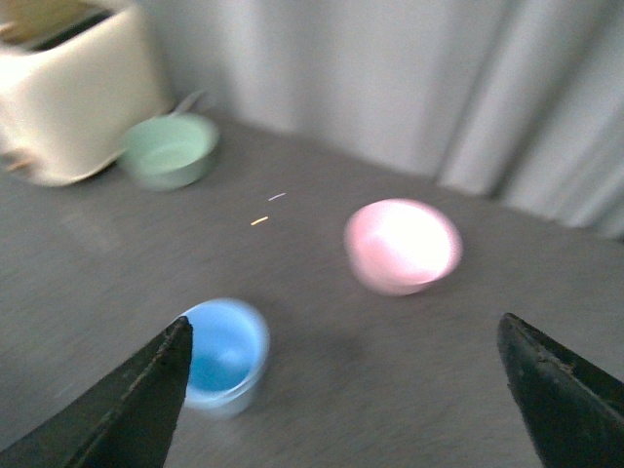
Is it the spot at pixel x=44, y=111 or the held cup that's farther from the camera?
I can't tell, because I don't see any held cup.
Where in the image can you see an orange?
This image doesn't seem to have an orange in it.
which is deeper the spot at pixel x=279, y=378 or the spot at pixel x=142, y=156
Depth comparison of the spot at pixel x=279, y=378 and the spot at pixel x=142, y=156: the farther is the spot at pixel x=142, y=156.
Where in the image can you see the blue cups?
x=221, y=352
How far is the spot at pixel x=360, y=43 to the pink bowl at x=402, y=244?
distance from the spot at pixel x=360, y=43 to the pink bowl at x=402, y=244 is roughly 0.256 m
